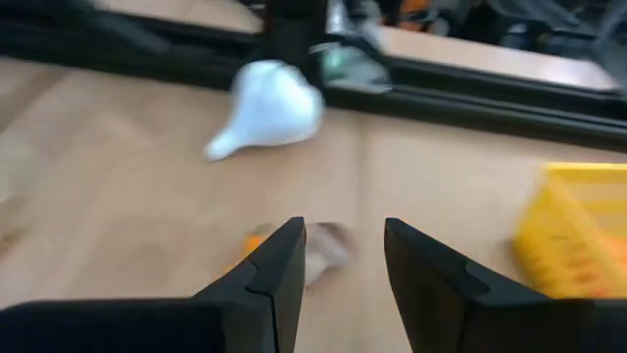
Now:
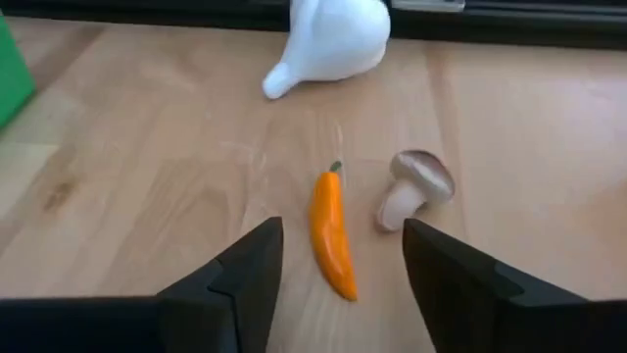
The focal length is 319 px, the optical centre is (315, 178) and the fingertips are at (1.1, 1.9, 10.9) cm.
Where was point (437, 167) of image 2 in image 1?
[341, 237]
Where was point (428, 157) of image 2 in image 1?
[335, 229]
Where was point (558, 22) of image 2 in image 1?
[460, 110]
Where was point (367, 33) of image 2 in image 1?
[301, 116]
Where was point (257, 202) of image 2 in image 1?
[194, 258]
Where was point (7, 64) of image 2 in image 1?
out of view
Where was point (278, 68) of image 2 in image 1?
[223, 135]
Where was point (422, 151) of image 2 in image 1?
[332, 224]
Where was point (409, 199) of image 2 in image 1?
[317, 263]
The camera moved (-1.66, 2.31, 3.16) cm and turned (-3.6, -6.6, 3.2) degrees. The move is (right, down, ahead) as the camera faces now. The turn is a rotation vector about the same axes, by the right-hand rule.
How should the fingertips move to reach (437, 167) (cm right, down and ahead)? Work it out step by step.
Match in image 1: (341, 237)
Lens distortion: small
Without the rotation = (341, 237) rotated by (3.6, 6.6, -3.2) degrees = (381, 215)
Shift in x = 381 − 437 = -56 px
Pixels from centre = 381 − 315 = 66 px
Depth = (focal length × move right − pixels from centre × move ahead) ÷ shift = (319 × (-1.66) − 66 × 3.16) ÷ (-56) = (-529.54 − 208.56) ÷ (-56) = -738.1 ÷ (-56) = 13.2 cm
Right of the camera = (x − centre x) × depth ÷ focal length = (437 − 315) × 13.2 ÷ 319 = 5.0 cm
Down from the camera = (y − centre y) × depth ÷ focal length = (167 − 178) × 13.2 ÷ 319 = -0.5 cm
Offset = (right, down, depth) − fingertips = (5.0, -0.5, 13.2) − (1.1, 1.9, 10.9) = (3.9, -2.4, 2.3) cm
Between the fingers? no
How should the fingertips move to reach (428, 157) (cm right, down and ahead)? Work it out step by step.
Match in image 1: (335, 229)
Lens distortion: small
Without the rotation = (335, 229) rotated by (3.6, 6.6, -3.2) degrees = (374, 207)
Shift in x = 374 − 428 = -54 px
Pixels from centre = 374 − 315 = 59 px
Depth = (focal length × move right − pixels from centre × move ahead) ÷ shift = (319 × (-1.66) − 59 × 3.16) ÷ (-54) = (-529.54 − 186.44) ÷ (-54) = -715.98 ÷ (-54) = 13.3 cm
Right of the camera = (x − centre x) × depth ÷ focal length = (428 − 315) × 13.3 ÷ 319 = 4.7 cm
Down from the camera = (y − centre y) × depth ÷ focal length = (157 − 178) × 13.3 ÷ 319 = -0.9 cm
Offset = (right, down, depth) − fingertips = (4.7, -0.9, 13.3) − (1.1, 1.9, 10.9) = (3.6, -2.8, 2.4) cm
Between the fingers? no
